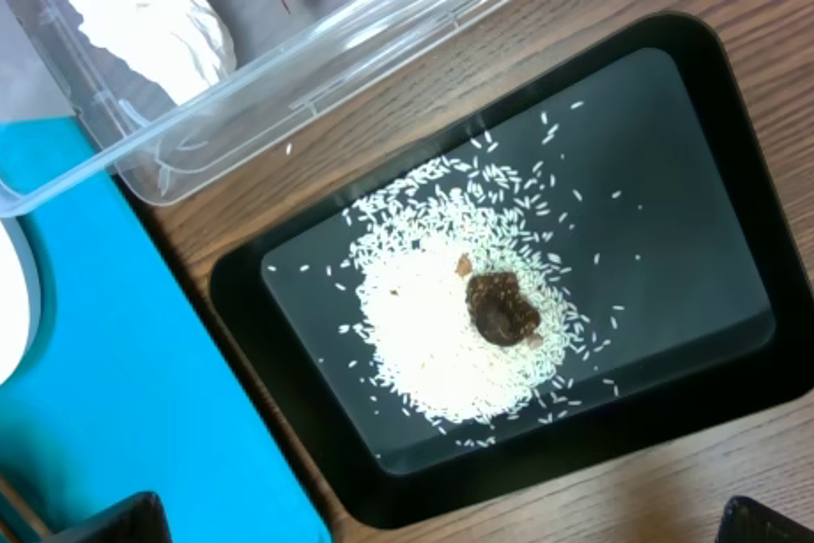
The black tray — how wide is it in reality?
Answer: Just about 0.198 metres.
real length of the black tray?
Answer: 0.285 metres end to end.
Give me the depth of the black tray.
Answer: It's roughly 0.308 metres from the lens.
